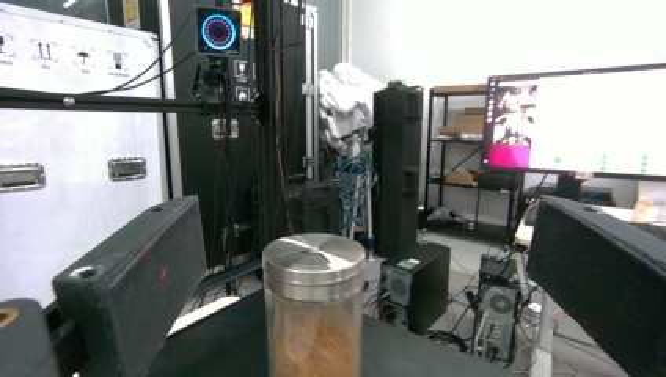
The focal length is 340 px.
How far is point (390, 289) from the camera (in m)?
1.506
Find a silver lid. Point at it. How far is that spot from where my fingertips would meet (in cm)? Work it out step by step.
Where the fingertips would meet: pixel (359, 207), depth: about 11.2 cm
Silver lid: pixel (313, 263), depth: about 15.3 cm
Ahead = object depth - fingertip depth = 15.3 - 11.2 = 4.1 cm
Right of the fingertips: about -1.7 cm
Down from the fingertips: about 2.7 cm
Distance = sqrt(ahead^2 + right^2 + down^2) = sqrt(4.1^2 + (-1.7)^2 + 2.7^2) = 5.2 cm
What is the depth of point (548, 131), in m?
1.204
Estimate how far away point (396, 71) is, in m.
3.119
